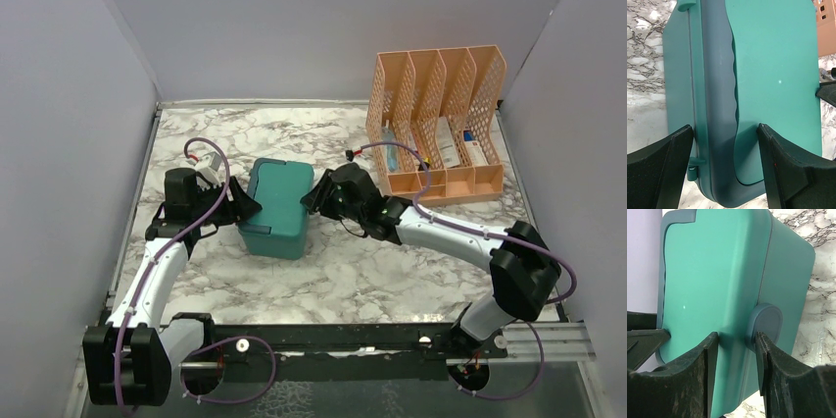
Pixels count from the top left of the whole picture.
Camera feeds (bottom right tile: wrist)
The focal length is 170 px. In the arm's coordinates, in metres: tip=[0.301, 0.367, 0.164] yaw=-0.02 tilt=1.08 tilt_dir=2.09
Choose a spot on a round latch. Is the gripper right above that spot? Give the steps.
Round latch: at (764, 323)
Where the gripper would land: (737, 335)
Offset right in the picture ≈ 0.014 m
Offset up in the picture ≈ 0.010 m
Picture right, in the arm's axes = (cos(yaw), sin(yaw)) = (cos(-0.02), sin(-0.02)) = (1.000, -0.020)
Picture up, in the arm's axes = (-sin(yaw), cos(yaw)) = (0.020, 1.000)
Move = offset right × picture right + offset up × picture up = 0.014 × (1.000, -0.020) + 0.010 × (0.020, 1.000) = (0.014, 0.010) m
Goal = tip + move = (0.301, 0.367) + (0.014, 0.010) = (0.315, 0.377) m
Distance to move = √(0.014² + 0.010²) = 0.017 m
Lined up (within 0.02 m)? 0.017 < 0.02, so yes
